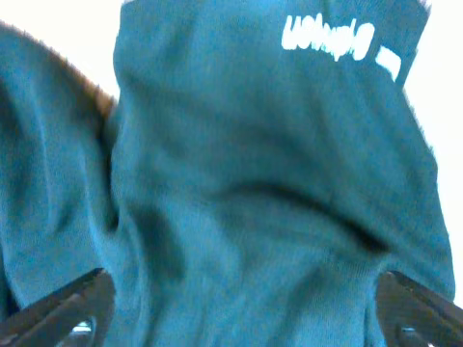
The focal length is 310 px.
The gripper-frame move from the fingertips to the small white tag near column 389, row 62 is 7 centimeters to the right, 6 centimeters up and 8 centimeters forward.
